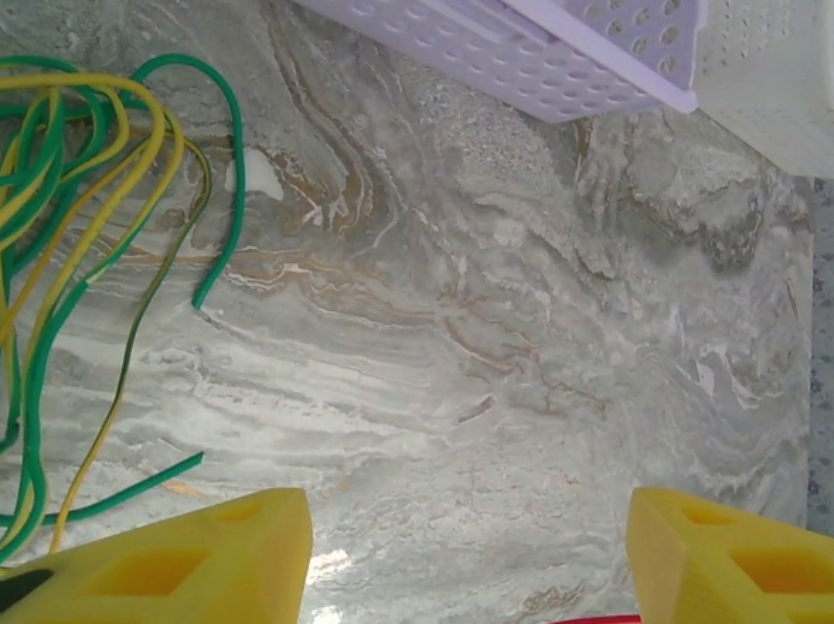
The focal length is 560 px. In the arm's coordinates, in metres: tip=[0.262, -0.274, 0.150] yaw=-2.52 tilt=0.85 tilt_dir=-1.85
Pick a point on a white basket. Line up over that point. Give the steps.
White basket: at (800, 74)
Where the gripper would land: (211, 420)
Gap right in the image ≈ 0.290 m
Gap up in the image ≈ 0.178 m
Image right, in the arm's axes = (cos(yaw), sin(yaw)) = (cos(-2.52), sin(-2.52)) = (-0.813, -0.582)
Image up, in the arm's axes = (-sin(yaw), cos(yaw)) = (0.582, -0.813)
Move = gap right × image right + gap up × image up = 0.290 × (-0.813, -0.582) + 0.178 × (0.582, -0.813) = (-0.132, -0.313) m
Goal = tip + move = (0.262, -0.274) + (-0.132, -0.313) = (0.130, -0.587) m
Length of the move = √((-0.132)² + (-0.313)²) = 0.340 m
Lined up before the move (within 0.02 m)? 0.340 ≥ 0.02, so no
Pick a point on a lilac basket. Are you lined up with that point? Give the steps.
Lilac basket: at (517, 50)
Where the gripper would land: (211, 420)
Gap right in the image ≈ 0.099 m
Gap up in the image ≈ 0.145 m
Image right, in the arm's axes = (cos(yaw), sin(yaw)) = (cos(-2.52), sin(-2.52)) = (-0.813, -0.582)
Image up, in the arm's axes = (-sin(yaw), cos(yaw)) = (0.582, -0.813)
Move = gap right × image right + gap up × image up = 0.099 × (-0.813, -0.582) + 0.145 × (0.582, -0.813) = (0.004, -0.176) m
Goal = tip + move = (0.262, -0.274) + (0.004, -0.176) = (0.266, -0.450) m
Length of the move = √(0.004² + (-0.176)²) = 0.176 m
Lined up (within 0.02 m)? 0.176 ≥ 0.02, so no
